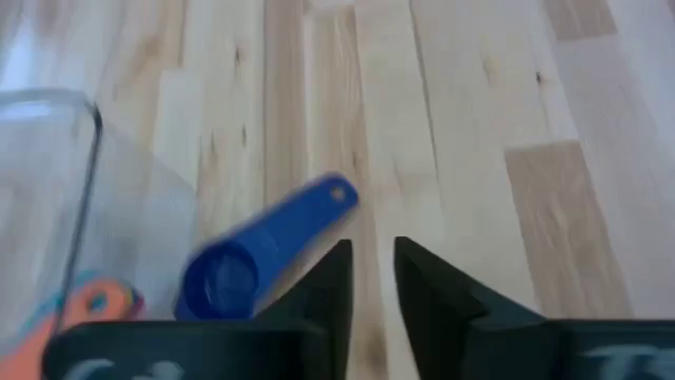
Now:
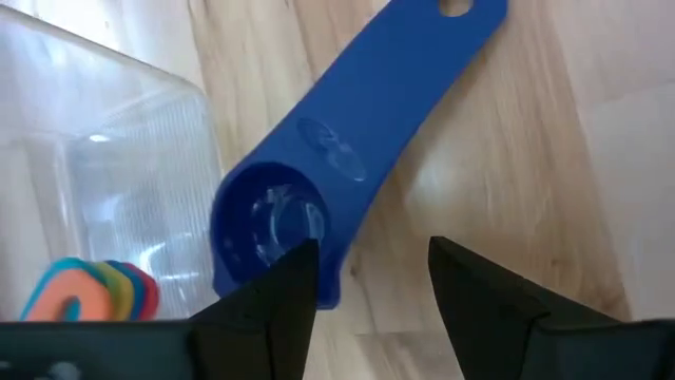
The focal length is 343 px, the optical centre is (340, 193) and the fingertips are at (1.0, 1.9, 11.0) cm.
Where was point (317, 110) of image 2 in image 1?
[269, 229]
